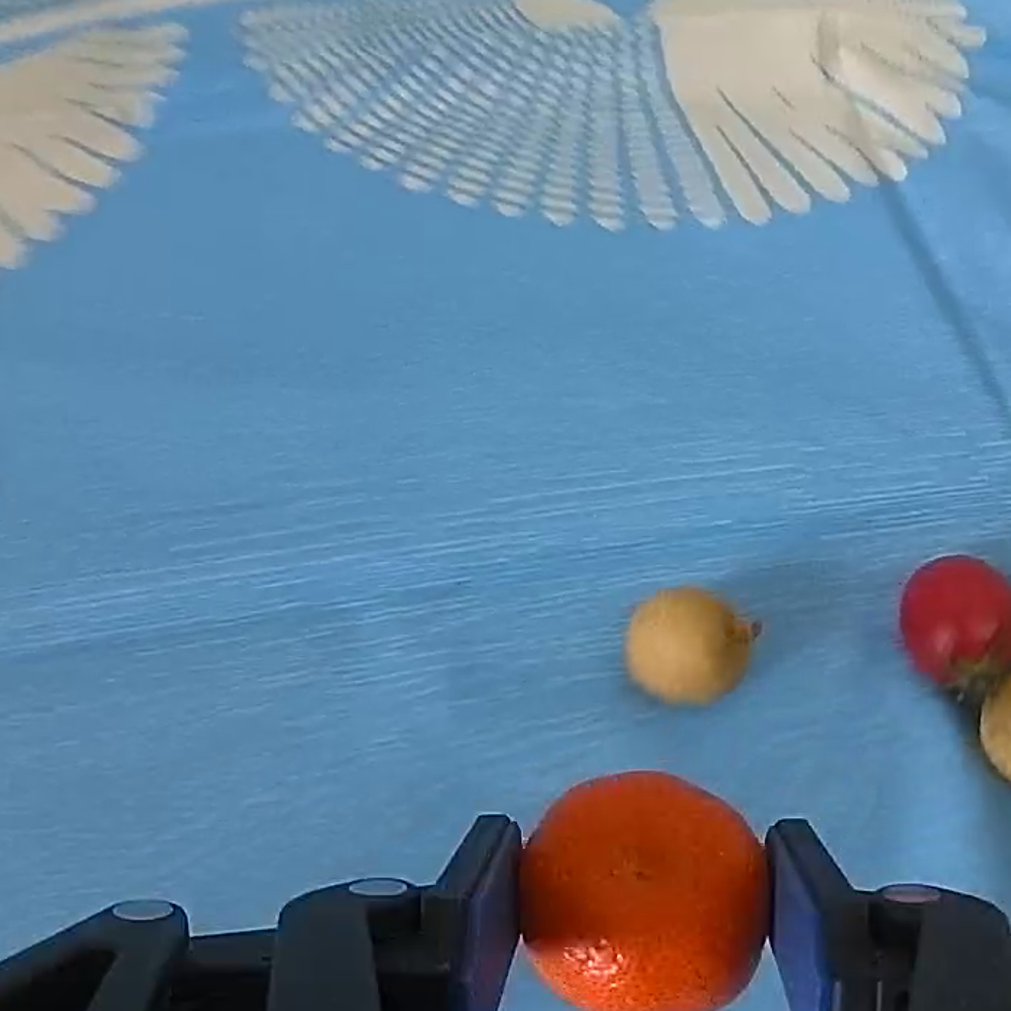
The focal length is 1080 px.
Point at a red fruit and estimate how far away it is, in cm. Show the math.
Pixel: (956, 611)
Edge pixels: (932, 561), (993, 682)
Apparent size = √((993 − 932)² + (682 − 561)²) = 136 px
True size ≈ 3.1 cm
Depth = focal length × true size / apparent size = 1080 × 3.1 / 136 = 24.6 cm
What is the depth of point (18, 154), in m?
0.296
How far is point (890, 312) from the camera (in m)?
0.292
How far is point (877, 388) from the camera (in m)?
0.279
